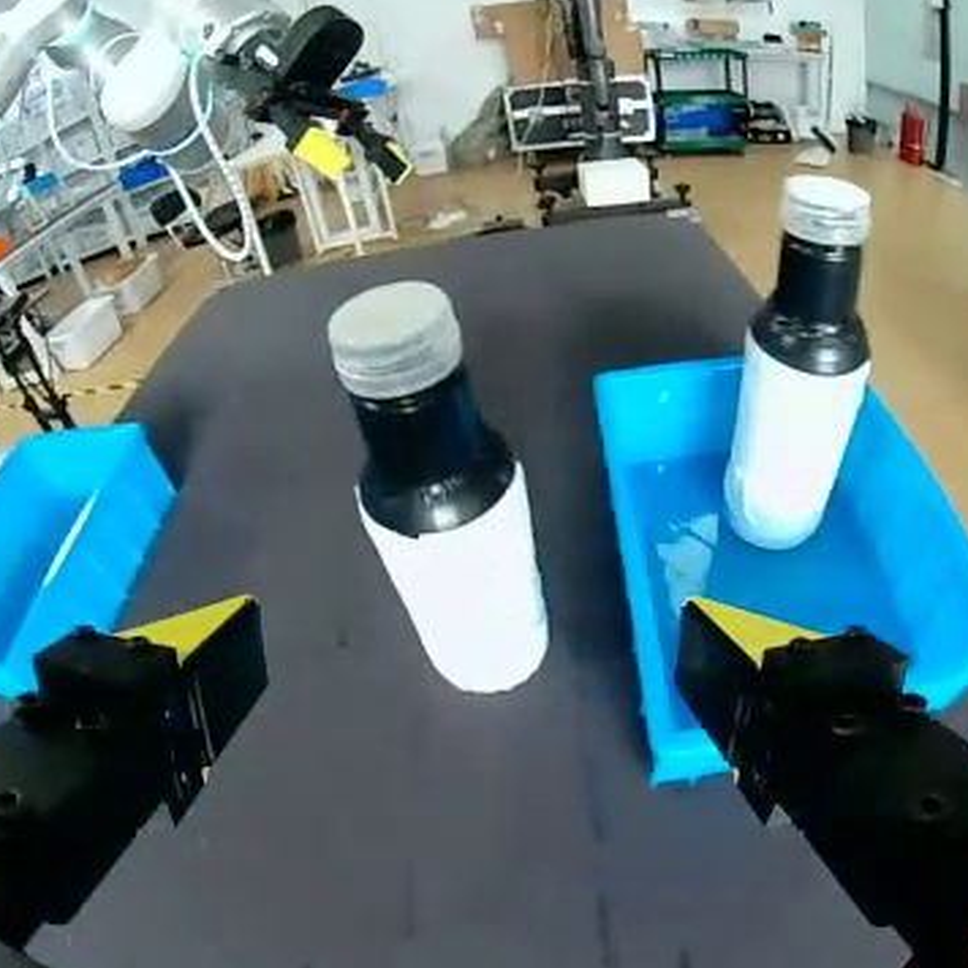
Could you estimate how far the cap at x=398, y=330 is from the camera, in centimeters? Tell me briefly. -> About 17 centimetres from the camera.
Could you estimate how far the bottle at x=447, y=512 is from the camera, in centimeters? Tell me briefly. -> About 19 centimetres from the camera.
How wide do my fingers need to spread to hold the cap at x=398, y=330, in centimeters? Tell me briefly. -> 4 centimetres, roughly.
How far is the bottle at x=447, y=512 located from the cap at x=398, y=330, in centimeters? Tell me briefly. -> Somewhere around 7 centimetres.
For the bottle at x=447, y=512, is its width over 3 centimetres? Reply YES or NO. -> YES
